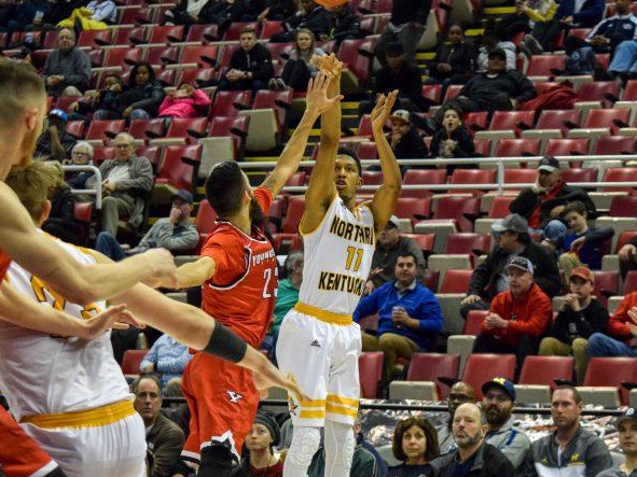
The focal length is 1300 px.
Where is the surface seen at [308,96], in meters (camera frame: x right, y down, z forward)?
(-0.06, -0.84, 7.70)

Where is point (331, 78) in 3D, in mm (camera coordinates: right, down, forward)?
(76, -941, 7632)

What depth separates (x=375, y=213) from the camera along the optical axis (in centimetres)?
791

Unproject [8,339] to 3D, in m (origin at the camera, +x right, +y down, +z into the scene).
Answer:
(-1.11, 0.36, 4.70)

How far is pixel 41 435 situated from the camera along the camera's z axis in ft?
15.4

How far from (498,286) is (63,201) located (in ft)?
16.5

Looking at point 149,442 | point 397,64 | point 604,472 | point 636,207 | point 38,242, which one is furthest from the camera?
point 397,64

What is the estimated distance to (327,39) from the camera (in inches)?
755

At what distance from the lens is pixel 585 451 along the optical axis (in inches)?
352

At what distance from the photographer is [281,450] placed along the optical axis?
9.64 m

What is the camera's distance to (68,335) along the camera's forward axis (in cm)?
466

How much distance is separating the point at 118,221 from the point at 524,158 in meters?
4.70

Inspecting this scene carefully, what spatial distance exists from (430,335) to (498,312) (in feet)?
2.21

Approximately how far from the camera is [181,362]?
11.6 metres

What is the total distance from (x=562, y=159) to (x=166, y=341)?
14.5ft

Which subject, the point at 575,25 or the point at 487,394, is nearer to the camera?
the point at 487,394

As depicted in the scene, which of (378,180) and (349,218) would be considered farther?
(378,180)

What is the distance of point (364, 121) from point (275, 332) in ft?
17.5

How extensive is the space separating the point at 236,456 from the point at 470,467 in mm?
2257

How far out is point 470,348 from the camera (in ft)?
37.4

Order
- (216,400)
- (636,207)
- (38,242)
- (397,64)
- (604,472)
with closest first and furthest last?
(38,242) → (216,400) → (604,472) → (636,207) → (397,64)

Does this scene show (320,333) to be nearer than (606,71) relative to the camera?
Yes

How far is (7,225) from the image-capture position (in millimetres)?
4026
